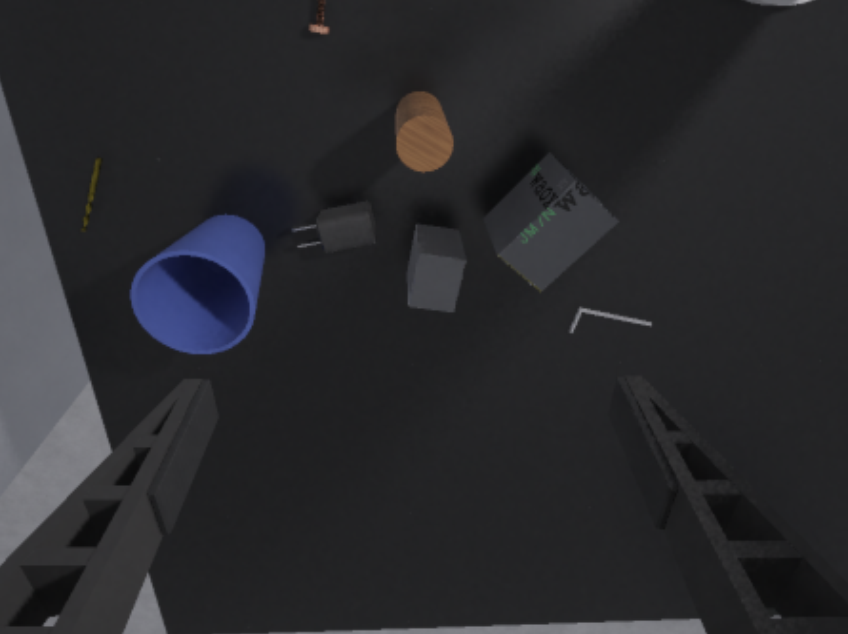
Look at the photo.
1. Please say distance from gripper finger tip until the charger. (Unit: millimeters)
251 millimeters.
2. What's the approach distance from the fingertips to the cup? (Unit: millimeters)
231 millimeters.
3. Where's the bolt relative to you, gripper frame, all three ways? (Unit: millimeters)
55 millimeters to the left, then 55 millimeters up, then 263 millimeters forward.
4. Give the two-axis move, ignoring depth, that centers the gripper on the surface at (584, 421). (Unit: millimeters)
150 millimeters to the right, then 278 millimeters down.
